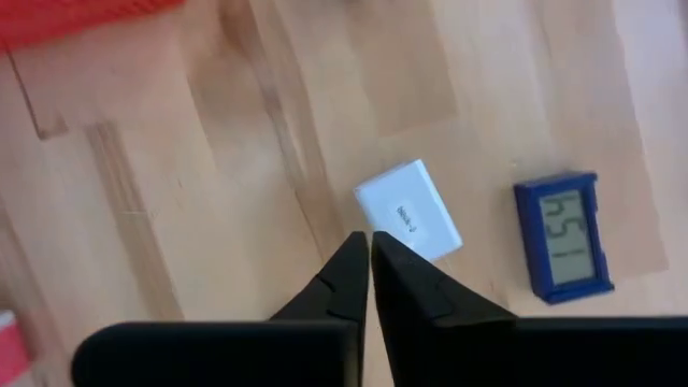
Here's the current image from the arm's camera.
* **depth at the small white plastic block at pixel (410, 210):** 16.9 cm.
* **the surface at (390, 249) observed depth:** 9.1 cm.
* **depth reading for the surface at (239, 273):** 19.9 cm.
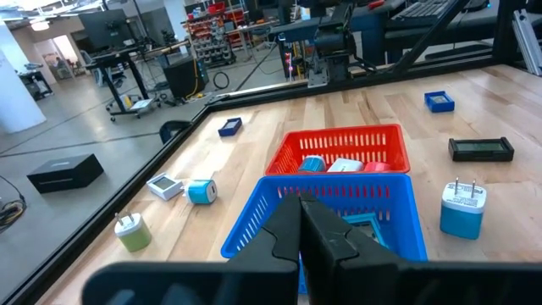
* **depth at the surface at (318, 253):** 7.3 cm.
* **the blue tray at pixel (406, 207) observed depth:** 23.1 cm.
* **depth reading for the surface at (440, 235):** 25.9 cm.
